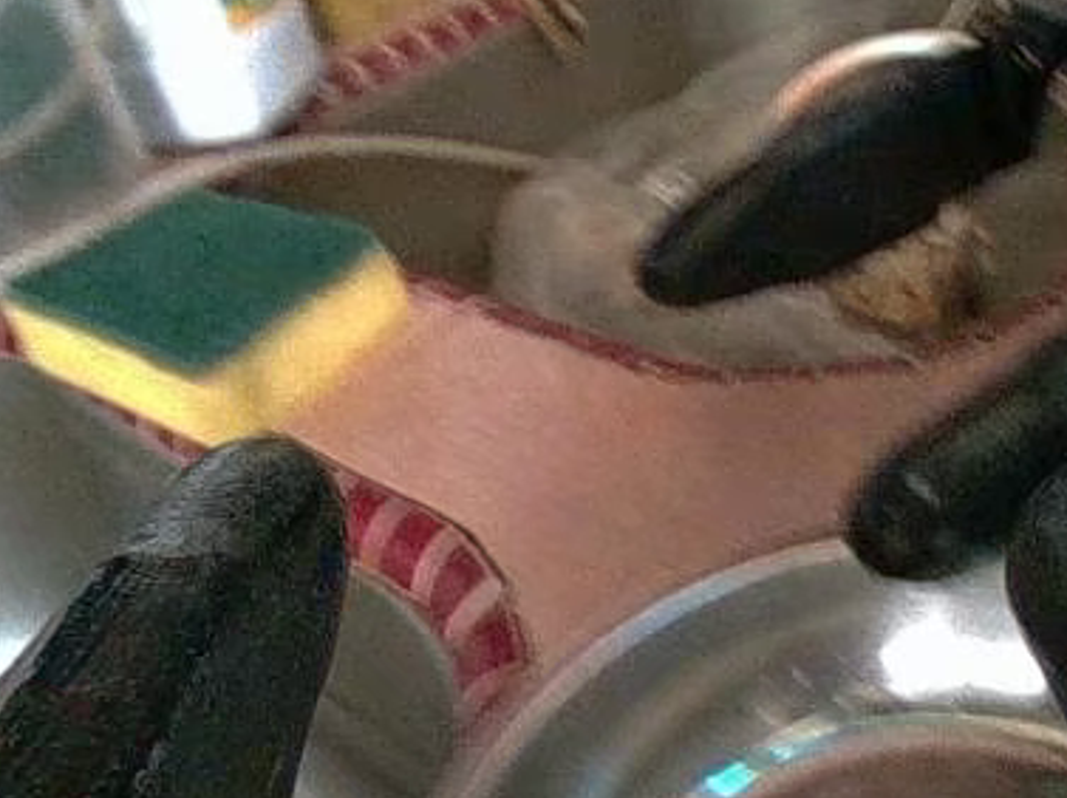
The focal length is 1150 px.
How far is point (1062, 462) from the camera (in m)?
0.123
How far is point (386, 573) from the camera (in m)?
0.251
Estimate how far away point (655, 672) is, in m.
0.176
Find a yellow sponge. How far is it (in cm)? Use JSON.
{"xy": [213, 315], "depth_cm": 29.4}
